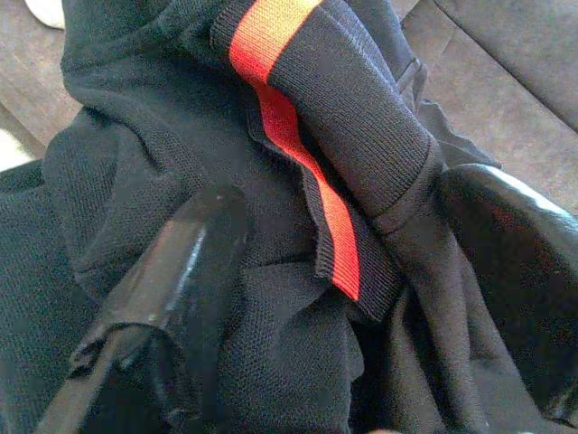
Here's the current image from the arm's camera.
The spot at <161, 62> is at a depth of 4.4 inches.
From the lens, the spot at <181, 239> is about 2.7 inches away.
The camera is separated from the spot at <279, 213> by 4.0 inches.
